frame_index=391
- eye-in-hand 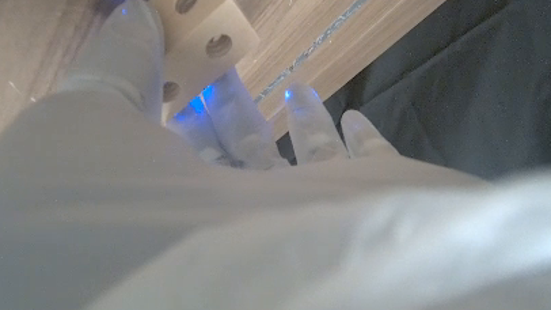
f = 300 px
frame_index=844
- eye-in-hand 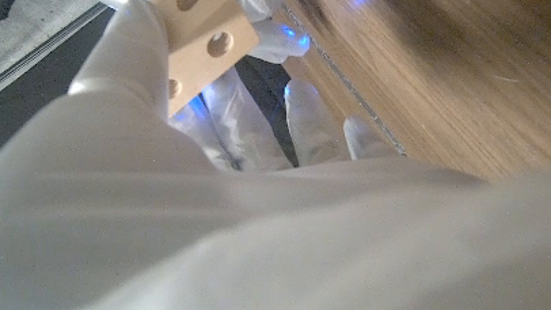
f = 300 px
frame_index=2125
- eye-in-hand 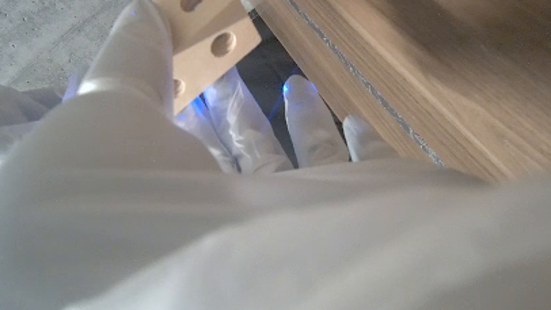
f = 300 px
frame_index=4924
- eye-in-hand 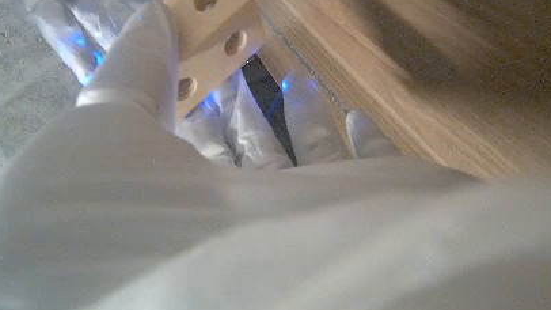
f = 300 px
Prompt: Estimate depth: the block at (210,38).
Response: 11.9 centimetres

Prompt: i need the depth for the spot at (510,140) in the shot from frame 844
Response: 17.4 centimetres

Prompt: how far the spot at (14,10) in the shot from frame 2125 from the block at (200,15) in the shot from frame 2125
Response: 73.8 centimetres

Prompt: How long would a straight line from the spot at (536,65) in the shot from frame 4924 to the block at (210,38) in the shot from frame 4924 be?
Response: 12.8 centimetres

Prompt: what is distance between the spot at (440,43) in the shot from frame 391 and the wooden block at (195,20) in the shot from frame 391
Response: 51.8 centimetres

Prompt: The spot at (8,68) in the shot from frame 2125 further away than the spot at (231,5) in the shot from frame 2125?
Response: yes

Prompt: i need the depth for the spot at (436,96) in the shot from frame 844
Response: 21.3 centimetres

